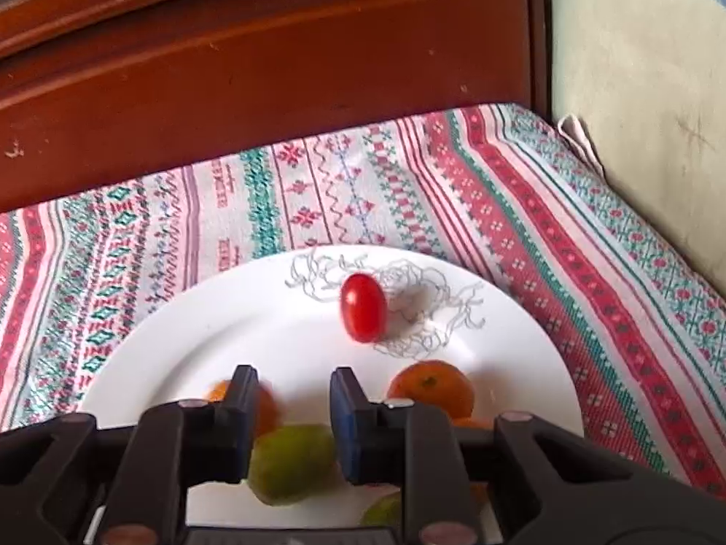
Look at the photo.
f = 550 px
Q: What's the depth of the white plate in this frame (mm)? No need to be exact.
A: 259
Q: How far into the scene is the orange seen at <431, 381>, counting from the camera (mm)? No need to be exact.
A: 184
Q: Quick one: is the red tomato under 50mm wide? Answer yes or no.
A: Yes
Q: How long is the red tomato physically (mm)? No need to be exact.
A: 30
